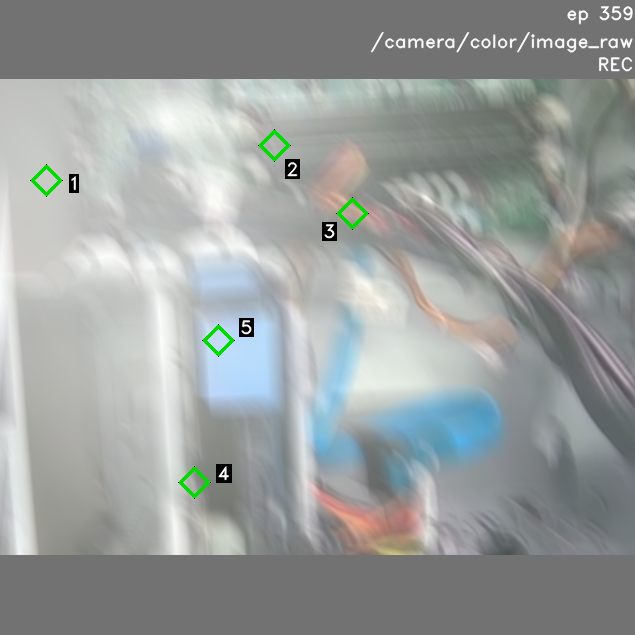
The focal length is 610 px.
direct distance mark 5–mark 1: 5 inches
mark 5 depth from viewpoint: 7 inches
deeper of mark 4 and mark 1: Mark 1
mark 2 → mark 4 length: 7 inches
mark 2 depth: 12 inches
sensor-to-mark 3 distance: 10 inches
